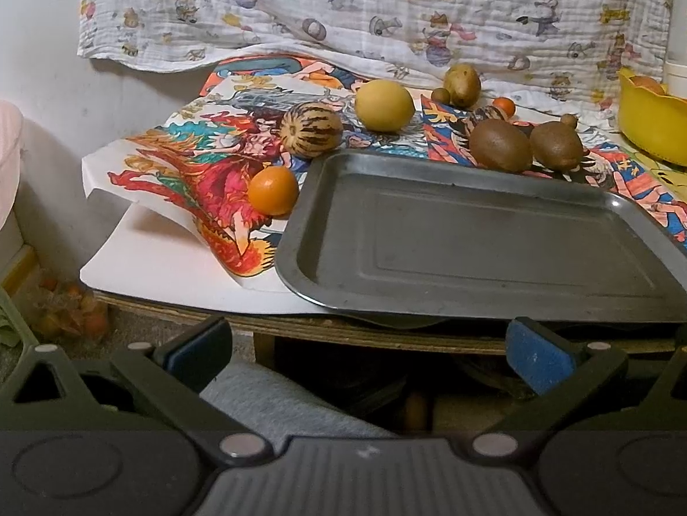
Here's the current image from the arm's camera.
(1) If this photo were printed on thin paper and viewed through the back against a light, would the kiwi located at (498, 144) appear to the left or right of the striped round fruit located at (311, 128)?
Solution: left
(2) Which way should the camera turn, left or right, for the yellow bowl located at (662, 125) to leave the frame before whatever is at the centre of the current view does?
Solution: left
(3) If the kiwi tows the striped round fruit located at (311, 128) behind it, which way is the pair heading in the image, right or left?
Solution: right
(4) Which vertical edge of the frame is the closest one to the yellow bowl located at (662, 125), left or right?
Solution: right
